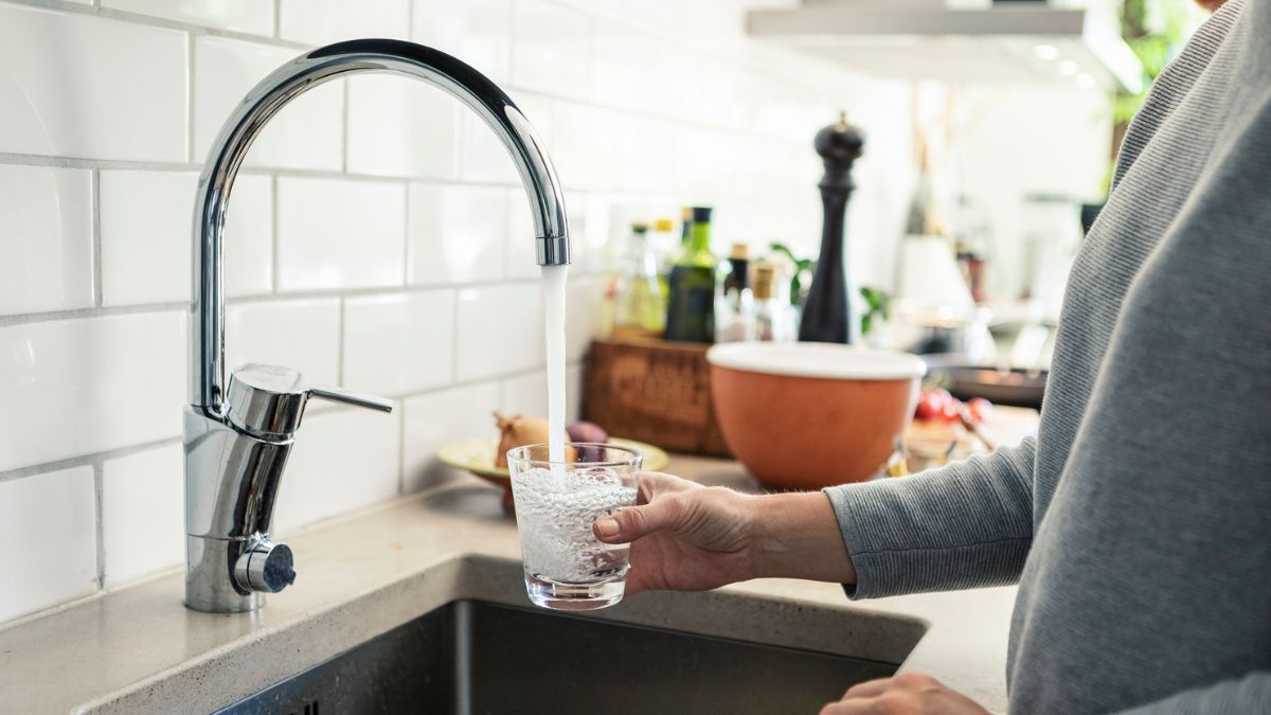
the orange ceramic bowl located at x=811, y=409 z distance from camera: 6.2ft.
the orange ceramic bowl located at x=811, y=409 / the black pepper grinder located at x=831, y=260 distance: 1.2ft.
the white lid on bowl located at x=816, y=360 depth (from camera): 6.7ft.
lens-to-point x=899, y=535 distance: 4.9ft.
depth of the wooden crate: 6.9ft.
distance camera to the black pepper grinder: 7.3ft.
